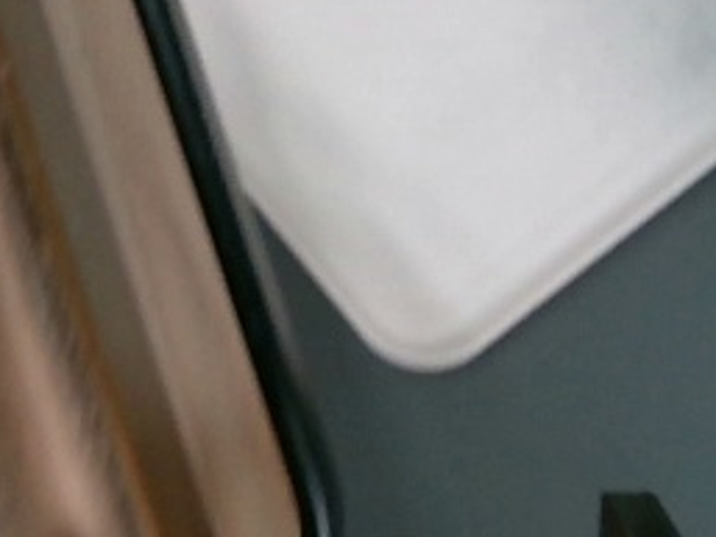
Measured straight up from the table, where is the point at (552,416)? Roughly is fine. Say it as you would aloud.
Zero inches.

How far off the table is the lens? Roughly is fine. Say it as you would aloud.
Eighteen inches.

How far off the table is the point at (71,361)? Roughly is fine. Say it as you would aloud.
Eleven inches.

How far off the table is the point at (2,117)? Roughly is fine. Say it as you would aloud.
Eleven inches.

